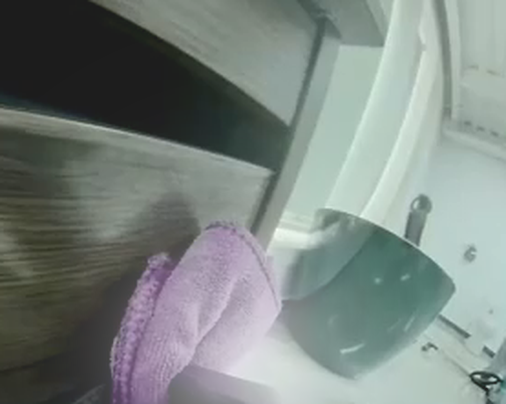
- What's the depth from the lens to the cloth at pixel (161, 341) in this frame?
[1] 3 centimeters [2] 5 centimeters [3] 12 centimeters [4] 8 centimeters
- 4
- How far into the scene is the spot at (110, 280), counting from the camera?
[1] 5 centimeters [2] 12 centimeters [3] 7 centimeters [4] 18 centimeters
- 3
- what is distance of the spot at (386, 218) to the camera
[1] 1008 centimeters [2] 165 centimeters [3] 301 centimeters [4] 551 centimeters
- 3
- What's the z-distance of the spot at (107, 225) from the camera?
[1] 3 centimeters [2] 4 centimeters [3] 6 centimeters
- 3
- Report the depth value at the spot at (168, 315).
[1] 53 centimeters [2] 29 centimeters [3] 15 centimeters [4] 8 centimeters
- 4
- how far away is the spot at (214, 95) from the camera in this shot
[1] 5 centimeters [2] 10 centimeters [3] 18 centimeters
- 2
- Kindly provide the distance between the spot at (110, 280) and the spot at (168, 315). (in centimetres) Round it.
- 2 centimeters
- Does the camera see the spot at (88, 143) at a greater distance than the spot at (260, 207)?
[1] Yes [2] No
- 2
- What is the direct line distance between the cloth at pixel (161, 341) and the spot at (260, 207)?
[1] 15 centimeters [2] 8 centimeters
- 2
